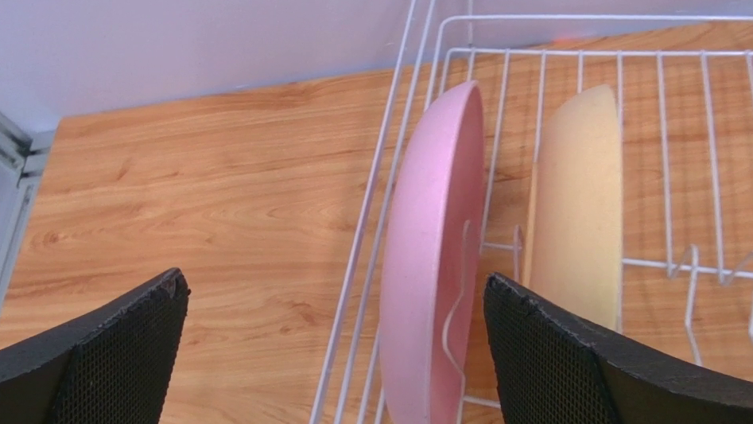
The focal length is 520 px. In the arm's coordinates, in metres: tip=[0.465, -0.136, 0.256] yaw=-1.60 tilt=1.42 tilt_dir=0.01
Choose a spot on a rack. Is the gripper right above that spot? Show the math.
Rack: pixel (729, 150)
Going straight down, the gripper lands at: (371, 357)
Gap right in the picture ≈ 0.258 m
Gap up in the picture ≈ 0.190 m
Picture right, in the arm's axes = (cos(yaw), sin(yaw)) = (cos(-1.60), sin(-1.60)) = (-0.029, -1.000)
Picture up, in the arm's axes = (-sin(yaw), cos(yaw)) = (1.000, -0.029)
Move = gap right · picture right + gap up · picture up = 0.258 · (-0.029, -1.000) + 0.190 · (1.000, -0.029) = (0.183, -0.264) m
Goal = tip + move = (0.465, -0.136) + (0.183, -0.264) = (0.648, -0.400) m
Distance to move = √(0.183² + (-0.264)²) = 0.321 m
Lined up (within 0.02 m)? 0.321 ≥ 0.02, so no
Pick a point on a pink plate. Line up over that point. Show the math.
Pink plate: pixel (436, 212)
Going straight down, the gripper lands at: (371, 357)
Gap right in the picture ≈ 0.032 m
Gap up in the picture ≈ 0.041 m
Picture right, in the arm's axes = (cos(yaw), sin(yaw)) = (cos(-1.60), sin(-1.60)) = (-0.029, -1.000)
Picture up, in the arm's axes = (-sin(yaw), cos(yaw)) = (1.000, -0.029)
Move = gap right · picture right + gap up · picture up = 0.032 · (-0.029, -1.000) + 0.041 · (1.000, -0.029) = (0.040, -0.033) m
Goal = tip + move = (0.465, -0.136) + (0.040, -0.033) = (0.505, -0.169) m
Distance to move = √(0.040² + (-0.033)²) = 0.052 m
Lined up before moving (within 0.02 m)? 0.052 ≥ 0.02, so no
